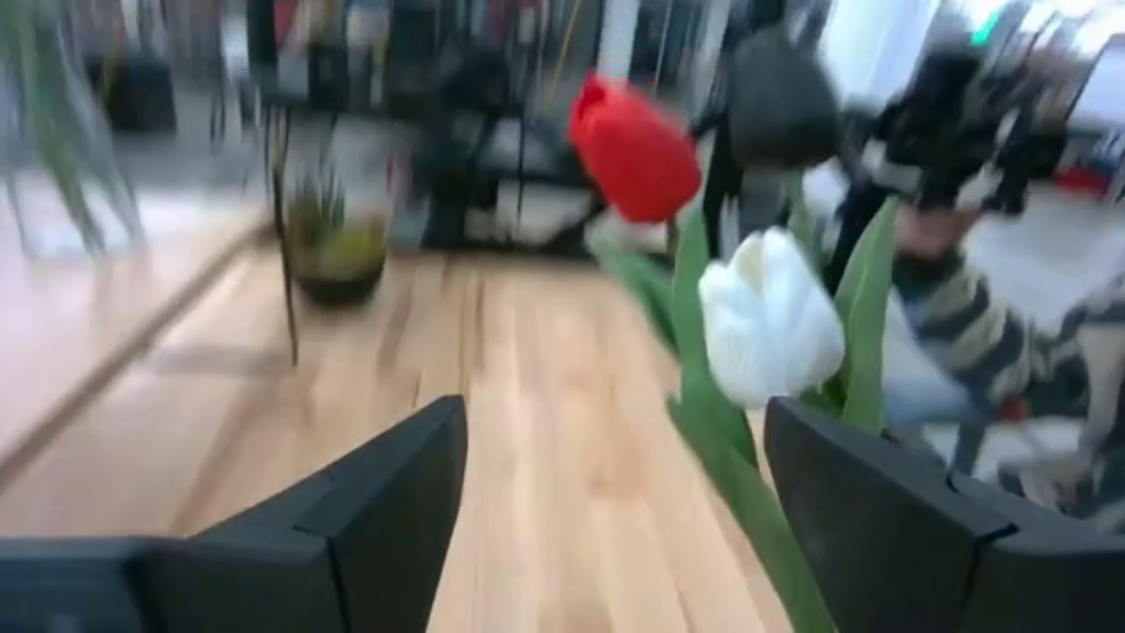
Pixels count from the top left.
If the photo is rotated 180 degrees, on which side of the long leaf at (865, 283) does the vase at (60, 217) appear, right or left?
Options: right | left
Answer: right
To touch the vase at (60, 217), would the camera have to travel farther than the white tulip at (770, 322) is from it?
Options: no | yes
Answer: yes
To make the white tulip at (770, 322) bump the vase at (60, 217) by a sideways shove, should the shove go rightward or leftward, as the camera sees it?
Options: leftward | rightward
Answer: leftward
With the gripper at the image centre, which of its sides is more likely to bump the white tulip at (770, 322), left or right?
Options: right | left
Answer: right
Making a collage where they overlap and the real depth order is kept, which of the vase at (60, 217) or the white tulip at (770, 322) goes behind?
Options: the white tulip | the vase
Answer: the vase
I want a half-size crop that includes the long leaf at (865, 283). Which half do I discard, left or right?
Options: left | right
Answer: left
